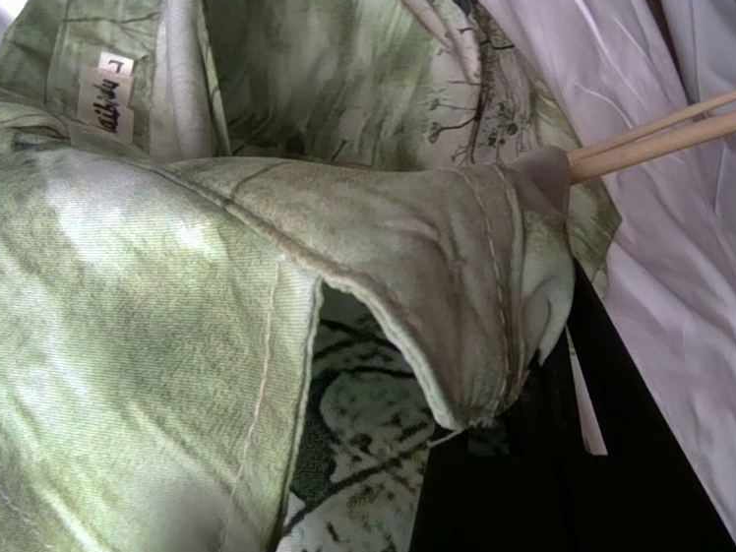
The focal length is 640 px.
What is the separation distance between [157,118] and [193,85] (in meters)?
0.01

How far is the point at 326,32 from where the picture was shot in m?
0.29

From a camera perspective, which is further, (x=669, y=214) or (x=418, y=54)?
(x=669, y=214)

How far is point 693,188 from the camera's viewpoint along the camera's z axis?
49.6 cm

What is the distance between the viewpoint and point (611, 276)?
420 millimetres

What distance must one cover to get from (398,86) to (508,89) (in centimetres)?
7.4

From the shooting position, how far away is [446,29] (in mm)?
318

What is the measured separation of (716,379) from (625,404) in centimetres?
42.4

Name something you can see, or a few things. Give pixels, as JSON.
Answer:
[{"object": "shirt", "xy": [129, 323]}]

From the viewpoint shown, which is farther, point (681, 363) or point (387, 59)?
point (681, 363)

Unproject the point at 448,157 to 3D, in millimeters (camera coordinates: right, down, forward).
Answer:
(42, -61, 329)

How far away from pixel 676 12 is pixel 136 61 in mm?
1030

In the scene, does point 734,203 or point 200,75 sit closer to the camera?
point 200,75

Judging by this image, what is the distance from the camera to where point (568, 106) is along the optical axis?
429 mm

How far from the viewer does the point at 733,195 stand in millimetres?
1004

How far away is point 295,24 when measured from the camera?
0.28 meters

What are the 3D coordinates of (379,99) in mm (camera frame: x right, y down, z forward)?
(6, -85, 311)

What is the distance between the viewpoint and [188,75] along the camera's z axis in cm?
20.9
